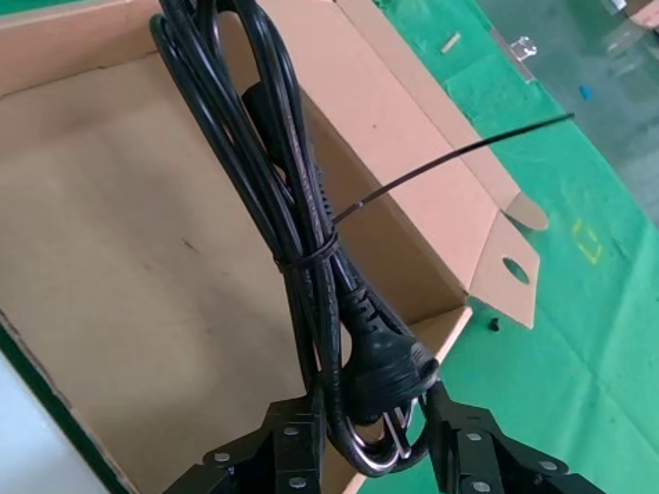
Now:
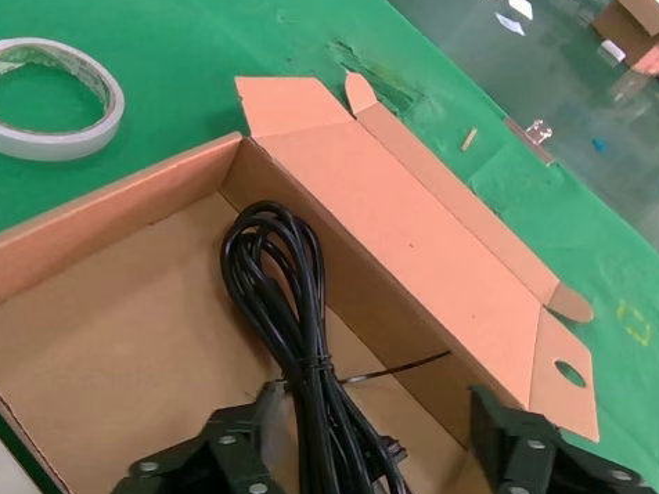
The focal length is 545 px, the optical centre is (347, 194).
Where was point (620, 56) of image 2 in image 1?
[621, 4]
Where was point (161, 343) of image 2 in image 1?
[102, 184]
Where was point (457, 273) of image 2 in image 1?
[418, 162]
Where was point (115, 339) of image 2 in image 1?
[54, 173]
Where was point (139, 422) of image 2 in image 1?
[72, 254]
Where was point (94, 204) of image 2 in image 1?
[35, 21]
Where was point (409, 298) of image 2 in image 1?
[363, 171]
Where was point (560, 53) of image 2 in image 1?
out of view
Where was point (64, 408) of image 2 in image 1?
out of view
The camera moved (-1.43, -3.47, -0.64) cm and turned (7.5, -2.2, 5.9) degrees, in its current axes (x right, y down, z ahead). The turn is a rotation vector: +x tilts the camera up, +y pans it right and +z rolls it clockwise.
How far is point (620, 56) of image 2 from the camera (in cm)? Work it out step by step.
In image 1: (621, 4)
Lens distortion: small
Without the rotation = (621, 4) rotated by (-7.5, 2.2, -5.9) degrees = (619, 51)
Parallax in y = 51 - 56 = -5 px, too small to triangulate
Estimated depth ≈ 395.6 cm
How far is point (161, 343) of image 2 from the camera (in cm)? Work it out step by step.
In image 1: (102, 184)
Lens distortion: small
Without the rotation = (102, 184) rotated by (-7.5, 2.2, -5.9) degrees = (129, 279)
Parallax in y = 279 - 343 = -64 px
Pixels from centre = 279 - 194 = 85 px
Depth = (focal length * move down - pixels from centre * move ahead) / parallax = (545 * (-3.47) - 85 * (-0.64)) / (-64) = (-1891.15 - (-54.4)) / (-64) = -1836.75 / (-64) = 28.7 cm
